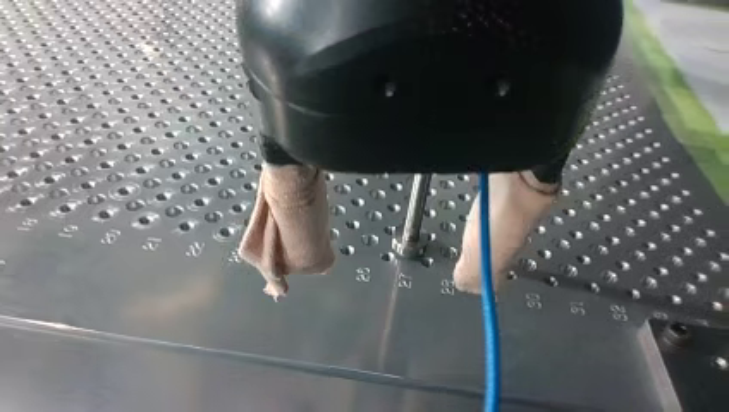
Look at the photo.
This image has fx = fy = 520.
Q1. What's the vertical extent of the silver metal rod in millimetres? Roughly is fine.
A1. 42 millimeters

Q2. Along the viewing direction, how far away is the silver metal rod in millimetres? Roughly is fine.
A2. 232 millimeters

